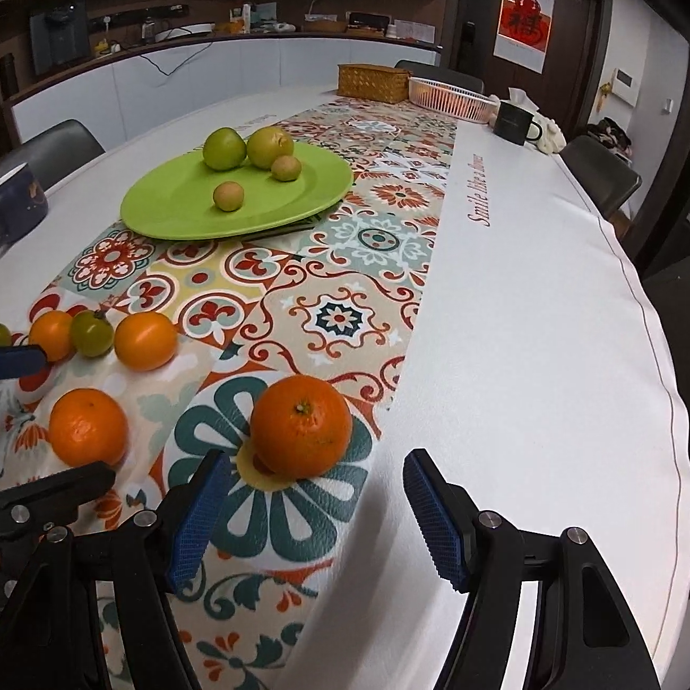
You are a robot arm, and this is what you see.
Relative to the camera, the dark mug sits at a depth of 48.3cm.
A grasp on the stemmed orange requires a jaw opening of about 3.9cm.
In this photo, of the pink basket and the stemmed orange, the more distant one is the pink basket.
